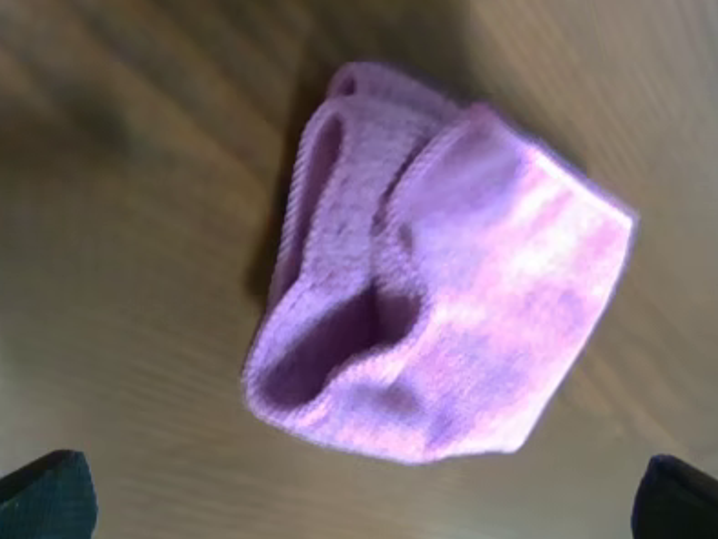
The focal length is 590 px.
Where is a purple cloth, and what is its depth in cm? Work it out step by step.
Location: (452, 255)
Edge pixels: (363, 452), (497, 115)
Span in the image = √((497 - 363)² + (452 - 115)²) = 363 px
Physical span ≈ 10.5 cm
Depth = focal length × physical span / span in the image = 590 × 10.5 / 363 = 17.1 cm
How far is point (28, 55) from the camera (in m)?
0.136
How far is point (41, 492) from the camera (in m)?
0.082
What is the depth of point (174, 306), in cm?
17.5
